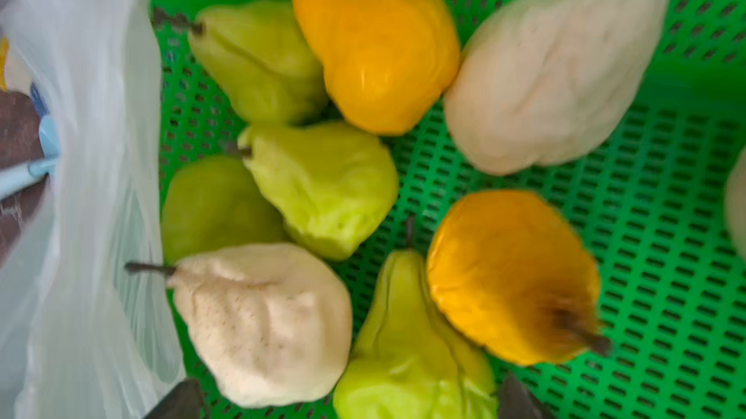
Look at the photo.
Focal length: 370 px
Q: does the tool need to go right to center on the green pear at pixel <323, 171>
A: No.
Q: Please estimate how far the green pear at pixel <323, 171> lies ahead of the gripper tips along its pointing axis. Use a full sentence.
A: The remaining forward travel before the fingers are even with the green pear at pixel <323, 171> is 3.6 inches.
